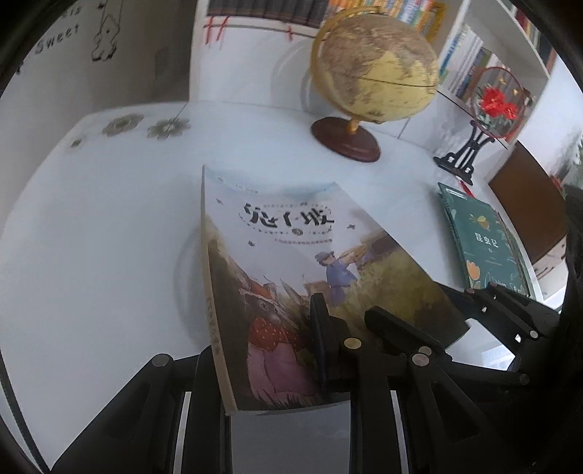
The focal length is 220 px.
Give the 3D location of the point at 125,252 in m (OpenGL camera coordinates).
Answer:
(-0.154, -0.009, -0.171)

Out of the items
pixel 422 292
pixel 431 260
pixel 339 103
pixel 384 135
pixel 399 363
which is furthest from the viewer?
pixel 384 135

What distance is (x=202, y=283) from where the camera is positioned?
0.176m

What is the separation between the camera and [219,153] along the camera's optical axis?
10.94 inches

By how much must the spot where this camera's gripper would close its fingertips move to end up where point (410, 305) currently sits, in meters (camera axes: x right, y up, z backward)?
(0.083, -0.007, -0.002)

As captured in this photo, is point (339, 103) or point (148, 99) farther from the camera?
point (148, 99)

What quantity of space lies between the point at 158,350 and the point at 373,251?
0.607 ft

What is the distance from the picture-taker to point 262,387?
0.066 metres

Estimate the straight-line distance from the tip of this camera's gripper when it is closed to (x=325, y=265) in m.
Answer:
0.041

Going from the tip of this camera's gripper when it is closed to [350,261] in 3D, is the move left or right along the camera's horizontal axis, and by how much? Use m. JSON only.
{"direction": "right", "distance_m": 0.046}

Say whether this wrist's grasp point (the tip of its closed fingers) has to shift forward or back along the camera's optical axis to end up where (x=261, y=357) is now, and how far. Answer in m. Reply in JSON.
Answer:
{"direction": "back", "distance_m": 0.053}

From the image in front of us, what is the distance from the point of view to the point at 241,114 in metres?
0.358

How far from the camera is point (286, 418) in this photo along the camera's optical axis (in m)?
0.128

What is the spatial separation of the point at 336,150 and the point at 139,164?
299mm

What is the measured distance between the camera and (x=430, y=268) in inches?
9.73

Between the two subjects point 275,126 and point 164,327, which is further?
point 275,126

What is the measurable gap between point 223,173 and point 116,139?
224mm

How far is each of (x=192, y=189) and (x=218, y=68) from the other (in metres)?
0.282

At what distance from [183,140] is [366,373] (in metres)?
0.346

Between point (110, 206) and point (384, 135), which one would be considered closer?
point (110, 206)

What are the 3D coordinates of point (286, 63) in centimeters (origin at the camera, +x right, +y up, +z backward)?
(-0.5, 33.9, -32.5)

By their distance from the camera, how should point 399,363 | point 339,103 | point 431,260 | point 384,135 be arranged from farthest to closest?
point 384,135 → point 339,103 → point 431,260 → point 399,363

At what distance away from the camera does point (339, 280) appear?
148 mm

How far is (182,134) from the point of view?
0.289 m

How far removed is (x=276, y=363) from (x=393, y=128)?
56.7cm

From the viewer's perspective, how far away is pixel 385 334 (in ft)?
0.349

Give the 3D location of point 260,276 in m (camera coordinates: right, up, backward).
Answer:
(-0.016, -0.018, -0.123)
